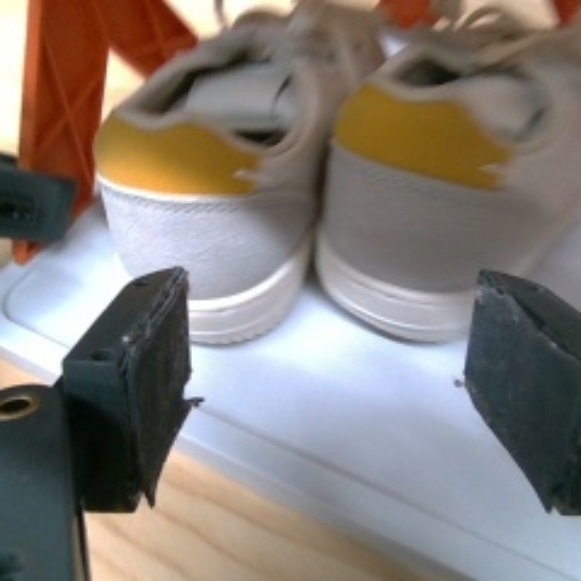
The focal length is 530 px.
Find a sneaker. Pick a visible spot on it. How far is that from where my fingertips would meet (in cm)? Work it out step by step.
Where the fingertips would meet: pixel (328, 320), depth ≈ 11.2 cm
Sneaker: pixel (211, 144), depth ≈ 13.5 cm
Ahead = object depth - fingertip depth = 13.5 - 11.2 = 2.3 cm
Right of the fingertips ≈ -2.8 cm
Down from the fingertips ≈ -4.4 cm
Distance = √(ahead² + right² + down²) = √(2.3² + (-2.8)² + (-4.4)²) = 5.7 cm
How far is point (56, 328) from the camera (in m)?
0.175
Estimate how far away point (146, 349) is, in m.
0.075
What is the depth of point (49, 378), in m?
0.163
